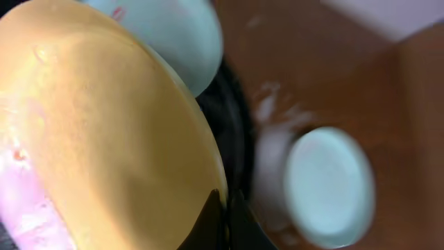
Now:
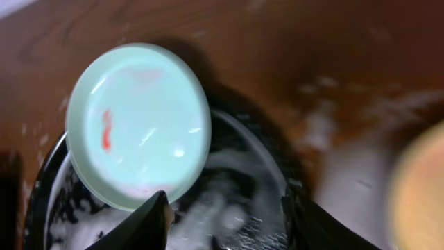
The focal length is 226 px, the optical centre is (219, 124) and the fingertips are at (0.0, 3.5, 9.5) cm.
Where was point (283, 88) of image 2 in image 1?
[253, 79]
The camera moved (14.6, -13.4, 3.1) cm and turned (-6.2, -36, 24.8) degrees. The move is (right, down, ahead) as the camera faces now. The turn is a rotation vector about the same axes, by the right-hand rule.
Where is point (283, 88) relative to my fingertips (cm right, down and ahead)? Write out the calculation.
In image 1: (253, 79)
Lens distortion: small
Corrected for the turn = (253, 79) rotated by (6.2, 36, -24.8) degrees = (397, -20)
Parallax in x = 397 - 283 = 114 px
Pixels from centre = 397 - 219 = 178 px
Depth = (focal length · move right - pixels from centre · move ahead) / parallax = (226 · 14.6 - 178 · 3.1) / 114 = (3299.6 - 551.8) / 114 = 2747.8 / 114 = 24.1 cm
Right of the camera = (x - centre x) · depth / focal length = (283 - 219) · 24.1 / 226 = 6.8 cm
Down from the camera = (y - centre y) · depth / focal length = (88 - 124) · 24.1 / 226 = -3.8 cm
From the fingertips = (right, down, depth) - fingertips = (6.8, -3.8, 24.1) - (0.0, 3.5, 9.5) = (6.8, -7.3, 14.6) cm
Between the fingers? no
